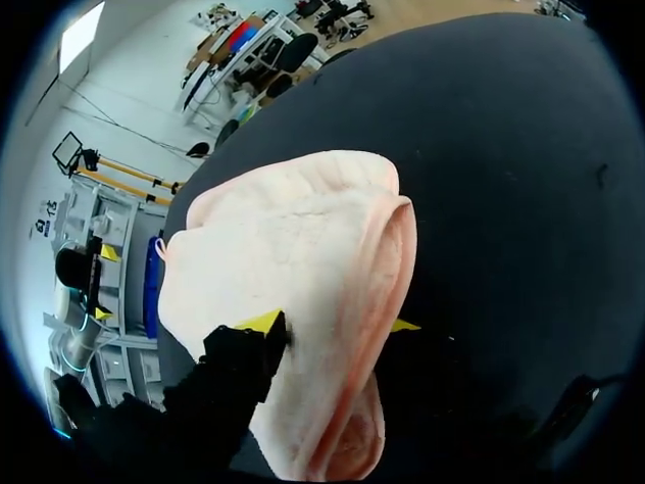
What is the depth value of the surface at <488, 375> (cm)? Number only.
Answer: 6.5
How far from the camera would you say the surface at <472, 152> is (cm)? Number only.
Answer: 9.3
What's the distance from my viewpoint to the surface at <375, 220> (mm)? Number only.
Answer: 93
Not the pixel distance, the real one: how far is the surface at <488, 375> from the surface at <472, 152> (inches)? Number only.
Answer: 4.7
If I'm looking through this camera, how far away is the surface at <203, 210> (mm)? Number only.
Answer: 247
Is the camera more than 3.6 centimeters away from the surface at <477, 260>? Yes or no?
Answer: Yes.
